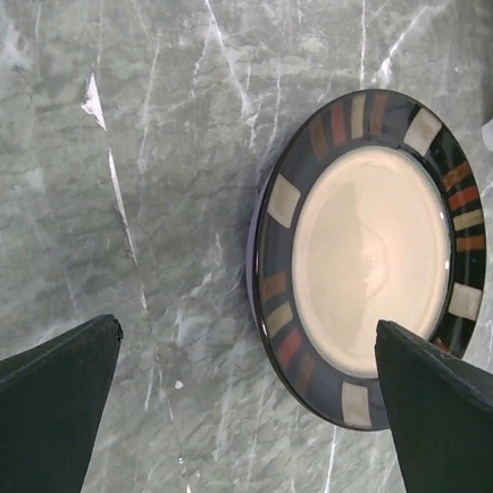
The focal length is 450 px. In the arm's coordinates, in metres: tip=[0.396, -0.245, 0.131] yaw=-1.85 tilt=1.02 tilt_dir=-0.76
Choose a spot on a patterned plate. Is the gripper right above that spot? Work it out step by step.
Patterned plate: pixel (377, 122)
Where the gripper would land: (126, 302)
Error right in the image ≈ 0.148 m
Error up in the image ≈ 0.115 m
Image right, in the arm's axes = (cos(yaw), sin(yaw)) = (cos(-1.85), sin(-1.85)) = (-0.276, -0.961)
Image up, in the arm's axes = (-sin(yaw), cos(yaw)) = (0.961, -0.276)
Move = error right · image right + error up · image up = 0.148 · (-0.276, -0.961) + 0.115 · (0.961, -0.276) = (0.070, -0.174) m
Goal = tip + move = (0.396, -0.245) + (0.070, -0.174) = (0.466, -0.419) m
Distance to move = √(0.070² + (-0.174)²) = 0.188 m
Lined up (within 0.02 m)? 0.188 ≥ 0.02, so no
